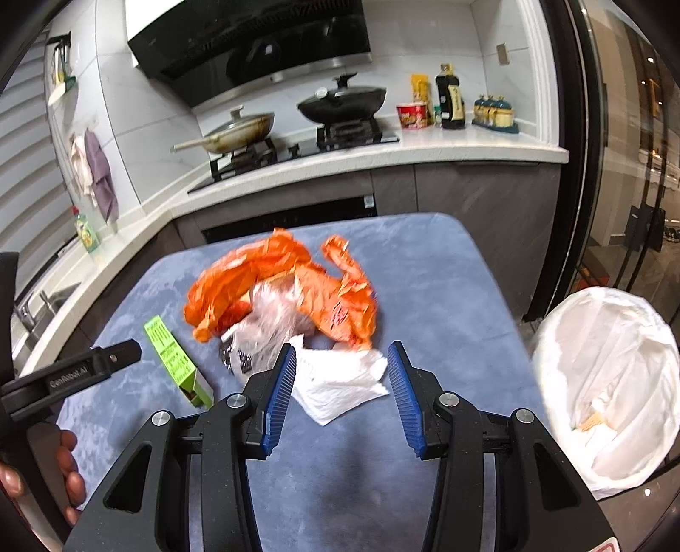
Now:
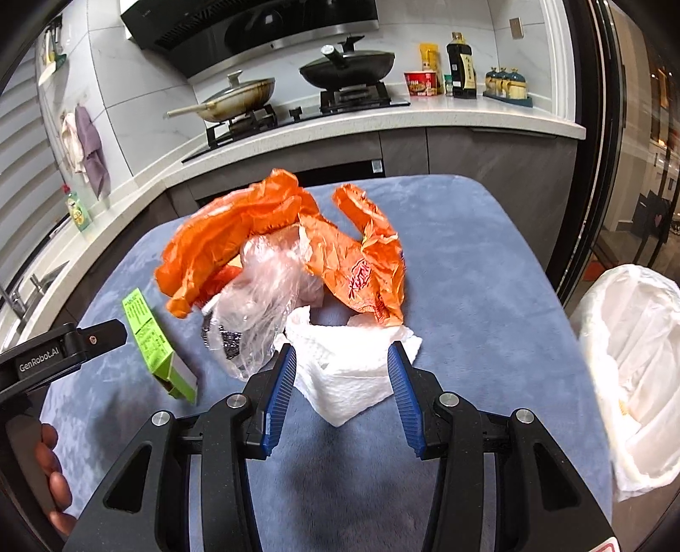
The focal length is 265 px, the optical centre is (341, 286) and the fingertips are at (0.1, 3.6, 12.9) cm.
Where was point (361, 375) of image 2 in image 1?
[338, 385]
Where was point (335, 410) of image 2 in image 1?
[320, 412]
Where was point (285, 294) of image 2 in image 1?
[284, 326]
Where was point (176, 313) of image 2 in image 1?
[200, 339]
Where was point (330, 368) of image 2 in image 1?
[316, 380]
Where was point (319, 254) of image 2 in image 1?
[308, 299]
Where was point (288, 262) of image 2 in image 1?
[287, 302]
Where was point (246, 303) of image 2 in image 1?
[256, 334]
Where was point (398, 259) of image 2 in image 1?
[369, 300]
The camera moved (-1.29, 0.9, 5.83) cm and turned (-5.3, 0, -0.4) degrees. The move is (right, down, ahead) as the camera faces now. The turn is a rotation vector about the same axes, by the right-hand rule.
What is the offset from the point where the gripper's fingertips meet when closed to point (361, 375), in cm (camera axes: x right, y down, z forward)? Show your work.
In image 1: (338, 385)
Lens distortion: small
Without the rotation = (338, 385) rotated by (5.3, 0, 0.4) degrees = (338, 358)
Parallax in x = 338 - 361 = -23 px
Pixels from centre = 338 - 341 = -3 px
Depth = (focal length * move right - pixels from centre * move ahead) / parallax = (265 * (-1.29) - (-3) * 5.83) / (-23) = (-341.85 - (-17.49)) / (-23) = -324.36 / (-23) = 14.1 cm
Right of the camera ≈ 1.1 cm
Down from the camera ≈ 4.9 cm
From the fingertips = (right, down, depth) - fingertips = (1.1, 4.9, 14.1) - (0.1, 3.6, 12.9) = (1.0, 1.3, 1.2) cm
Would closing now pinch that exact spot? maybe
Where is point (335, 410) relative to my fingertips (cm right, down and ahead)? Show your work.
In image 1: (320, 412)
Lens distortion: too large to triangulate
Depth ≈ 14.7 cm
Right of the camera ≈ -0.4 cm
Down from the camera ≈ 7.5 cm
From the fingertips = (right, down, depth) - fingertips = (-0.4, 7.5, 14.7) - (0.1, 3.6, 12.9) = (-0.5, 3.9, 1.8) cm
Would closing now pinch that exact spot? no
